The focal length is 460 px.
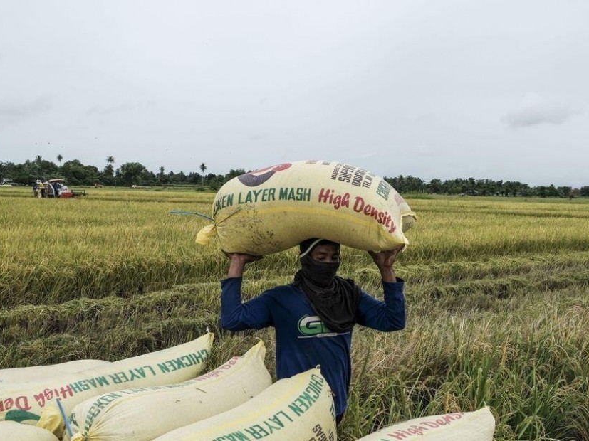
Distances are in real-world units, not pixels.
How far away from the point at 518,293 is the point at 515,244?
3.75m

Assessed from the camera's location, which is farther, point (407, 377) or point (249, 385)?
point (407, 377)

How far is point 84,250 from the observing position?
6058mm

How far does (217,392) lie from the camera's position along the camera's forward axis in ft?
6.28

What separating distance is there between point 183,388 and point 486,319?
3.47m

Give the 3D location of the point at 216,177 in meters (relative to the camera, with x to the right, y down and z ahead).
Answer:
(-11.54, -6.40, 68.50)

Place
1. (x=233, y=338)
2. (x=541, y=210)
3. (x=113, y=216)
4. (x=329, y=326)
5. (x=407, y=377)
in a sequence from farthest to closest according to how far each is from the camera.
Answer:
(x=541, y=210), (x=113, y=216), (x=233, y=338), (x=407, y=377), (x=329, y=326)

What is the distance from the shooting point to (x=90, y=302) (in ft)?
15.9

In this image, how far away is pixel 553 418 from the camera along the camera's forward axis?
2.43 metres

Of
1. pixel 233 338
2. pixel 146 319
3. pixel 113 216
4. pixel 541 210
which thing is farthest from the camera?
pixel 541 210

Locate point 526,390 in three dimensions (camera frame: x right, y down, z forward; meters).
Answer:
(1.38, 1.01, 2.72)

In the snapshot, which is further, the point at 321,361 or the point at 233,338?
the point at 233,338

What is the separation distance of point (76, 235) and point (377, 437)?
6.92 metres

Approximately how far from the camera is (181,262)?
629cm

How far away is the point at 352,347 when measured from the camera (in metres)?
3.23

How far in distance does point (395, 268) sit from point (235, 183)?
556 cm

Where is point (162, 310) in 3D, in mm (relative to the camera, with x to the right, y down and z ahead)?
(-1398, 952, 4863)

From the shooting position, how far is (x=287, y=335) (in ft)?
6.42

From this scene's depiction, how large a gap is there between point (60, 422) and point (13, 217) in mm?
10563

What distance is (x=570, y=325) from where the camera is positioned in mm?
3663

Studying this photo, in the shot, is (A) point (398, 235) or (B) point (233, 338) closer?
(A) point (398, 235)

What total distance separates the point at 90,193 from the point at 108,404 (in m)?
33.0

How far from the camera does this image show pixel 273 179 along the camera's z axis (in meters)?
2.03
